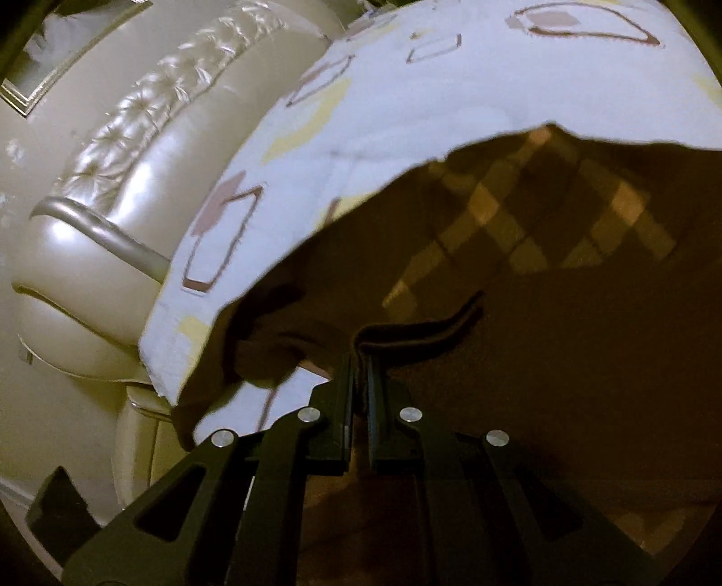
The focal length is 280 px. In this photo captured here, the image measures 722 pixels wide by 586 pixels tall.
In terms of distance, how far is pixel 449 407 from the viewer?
117 millimetres

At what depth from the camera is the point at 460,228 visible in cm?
15.7

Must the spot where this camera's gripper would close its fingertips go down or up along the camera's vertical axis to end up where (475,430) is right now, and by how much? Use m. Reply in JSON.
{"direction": "down", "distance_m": 0.025}

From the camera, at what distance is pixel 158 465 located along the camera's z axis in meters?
0.569

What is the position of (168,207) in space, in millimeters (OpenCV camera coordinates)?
(-561, -245, 631)

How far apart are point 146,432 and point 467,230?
95.2 cm

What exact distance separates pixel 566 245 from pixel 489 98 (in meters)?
0.187

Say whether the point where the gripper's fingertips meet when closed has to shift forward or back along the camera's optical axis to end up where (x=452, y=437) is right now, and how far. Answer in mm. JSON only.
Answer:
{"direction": "back", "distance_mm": 62}

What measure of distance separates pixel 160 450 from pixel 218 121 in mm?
1082

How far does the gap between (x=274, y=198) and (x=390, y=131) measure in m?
0.200

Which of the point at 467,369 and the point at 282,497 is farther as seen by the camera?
the point at 467,369

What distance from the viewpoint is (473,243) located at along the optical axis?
149 millimetres

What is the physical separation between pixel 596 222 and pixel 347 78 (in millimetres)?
607

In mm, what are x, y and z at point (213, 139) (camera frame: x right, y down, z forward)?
(-480, -492, 700)

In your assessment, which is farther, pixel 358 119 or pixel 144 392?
pixel 144 392

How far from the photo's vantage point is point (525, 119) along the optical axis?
16.8 cm

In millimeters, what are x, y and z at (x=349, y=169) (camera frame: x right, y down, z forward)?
(-15, -136, 287)

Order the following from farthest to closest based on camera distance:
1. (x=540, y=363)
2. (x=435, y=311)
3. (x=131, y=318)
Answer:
(x=131, y=318)
(x=435, y=311)
(x=540, y=363)

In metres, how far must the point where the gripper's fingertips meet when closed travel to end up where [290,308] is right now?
0.094

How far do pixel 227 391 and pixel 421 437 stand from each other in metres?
0.248

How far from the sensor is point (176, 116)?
61.9cm

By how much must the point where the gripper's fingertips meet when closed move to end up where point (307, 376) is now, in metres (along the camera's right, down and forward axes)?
(-0.042, 0.025, 0.067)

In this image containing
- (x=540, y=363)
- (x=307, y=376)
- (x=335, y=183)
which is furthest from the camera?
(x=335, y=183)

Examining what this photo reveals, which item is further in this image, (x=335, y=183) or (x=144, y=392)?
(x=144, y=392)

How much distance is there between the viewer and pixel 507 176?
14.4 centimetres

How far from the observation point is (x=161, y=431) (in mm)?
606

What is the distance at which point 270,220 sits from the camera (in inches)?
13.94
